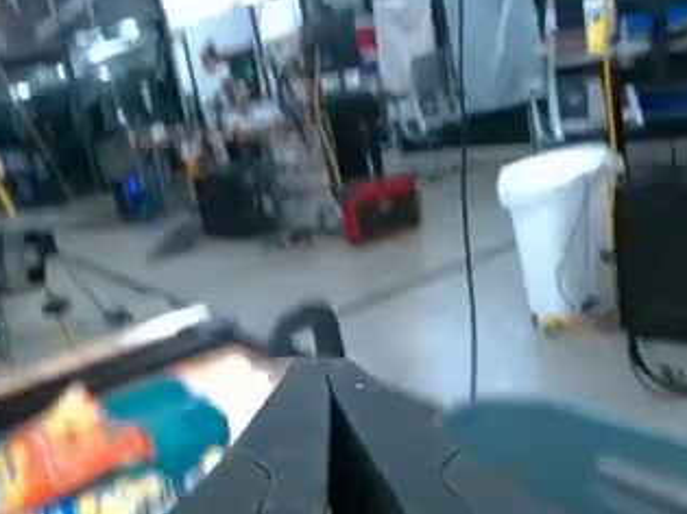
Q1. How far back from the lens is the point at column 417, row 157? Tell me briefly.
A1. From the lens, the point at column 417, row 157 is about 556 centimeters away.

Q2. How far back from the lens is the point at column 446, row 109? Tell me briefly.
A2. From the lens, the point at column 446, row 109 is about 554 centimeters away.

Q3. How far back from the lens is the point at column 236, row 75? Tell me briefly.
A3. From the lens, the point at column 236, row 75 is about 508 centimeters away.

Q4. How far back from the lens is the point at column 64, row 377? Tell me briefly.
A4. From the lens, the point at column 64, row 377 is about 78 centimeters away.

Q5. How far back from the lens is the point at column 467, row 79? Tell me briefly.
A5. From the lens, the point at column 467, row 79 is about 564 centimeters away.

